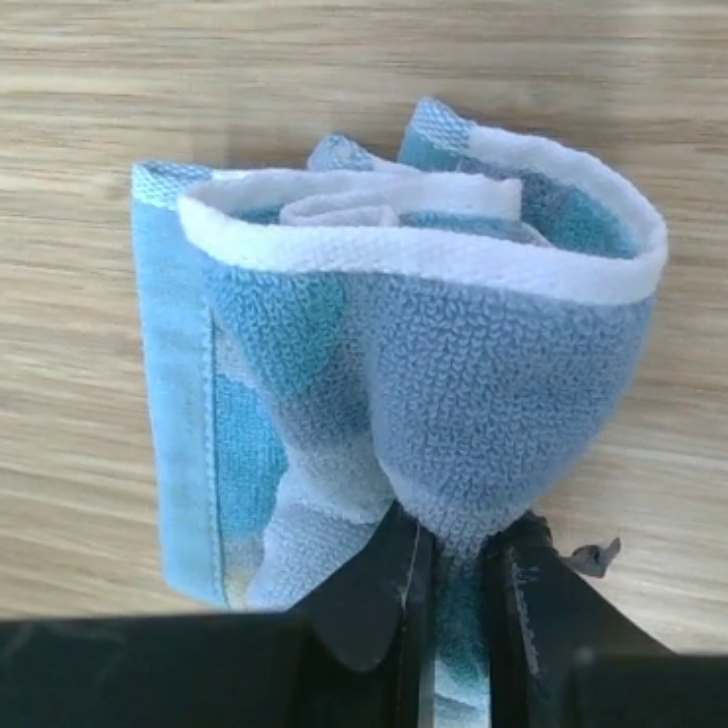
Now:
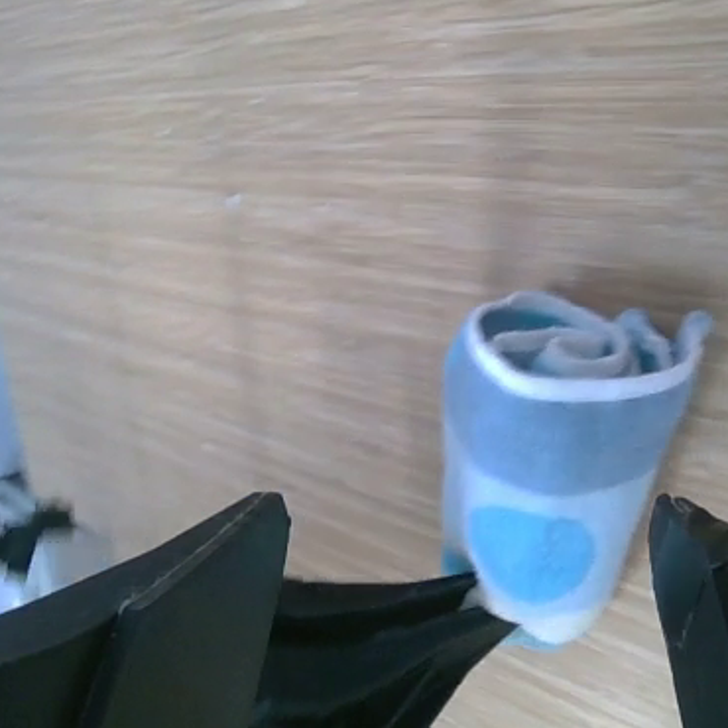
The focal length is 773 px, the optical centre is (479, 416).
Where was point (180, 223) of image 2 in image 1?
out of view
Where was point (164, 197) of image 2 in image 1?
out of view
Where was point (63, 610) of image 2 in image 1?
on the gripper
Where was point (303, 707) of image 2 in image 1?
out of view
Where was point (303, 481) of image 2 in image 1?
out of view
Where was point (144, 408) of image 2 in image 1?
out of view
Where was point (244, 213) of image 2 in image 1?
out of view
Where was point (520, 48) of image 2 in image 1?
out of view
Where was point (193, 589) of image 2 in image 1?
on the gripper
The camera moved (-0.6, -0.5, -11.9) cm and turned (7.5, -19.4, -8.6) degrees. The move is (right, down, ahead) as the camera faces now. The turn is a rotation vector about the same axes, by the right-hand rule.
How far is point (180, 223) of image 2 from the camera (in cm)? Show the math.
Same point in image 1: out of view, so can't triangulate
Estimated depth ≈ 41.7 cm
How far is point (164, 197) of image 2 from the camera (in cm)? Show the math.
Same point in image 1: out of view, so can't triangulate
Estimated depth ≈ 41.9 cm
